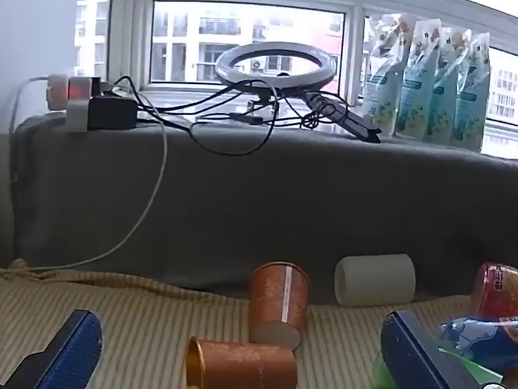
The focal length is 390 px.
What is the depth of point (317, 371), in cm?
36.8
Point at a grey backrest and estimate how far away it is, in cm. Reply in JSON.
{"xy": [312, 199], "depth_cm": 49.6}
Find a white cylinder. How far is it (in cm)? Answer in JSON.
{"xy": [368, 278], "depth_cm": 48.0}
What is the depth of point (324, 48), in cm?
121.1
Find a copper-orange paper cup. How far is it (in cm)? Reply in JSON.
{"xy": [228, 378], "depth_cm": 28.3}
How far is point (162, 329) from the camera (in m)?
0.42
